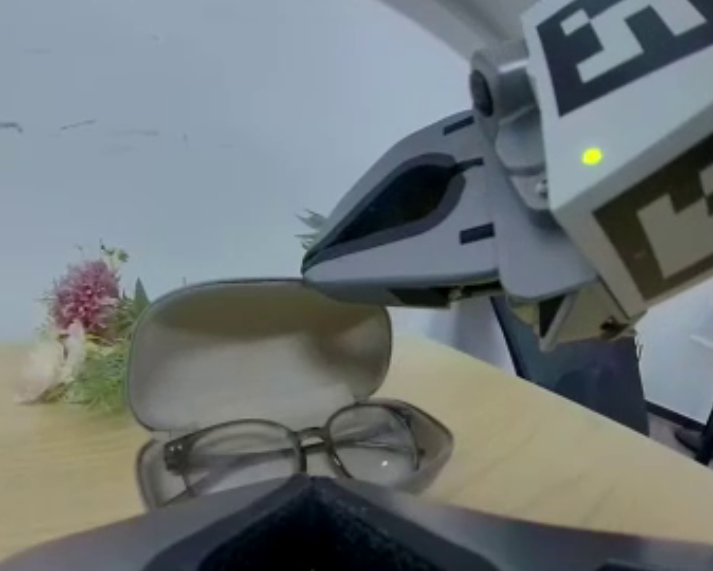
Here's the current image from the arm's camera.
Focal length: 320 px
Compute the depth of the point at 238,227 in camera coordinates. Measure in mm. That's 409 mm.
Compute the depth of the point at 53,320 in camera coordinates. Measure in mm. That's 173 mm.
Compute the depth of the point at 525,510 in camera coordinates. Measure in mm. That's 148 mm.
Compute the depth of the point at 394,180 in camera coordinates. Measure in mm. That's 154 mm.
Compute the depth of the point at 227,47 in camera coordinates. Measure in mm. That's 356 mm.
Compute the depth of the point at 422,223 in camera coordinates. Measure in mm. That's 130 mm.
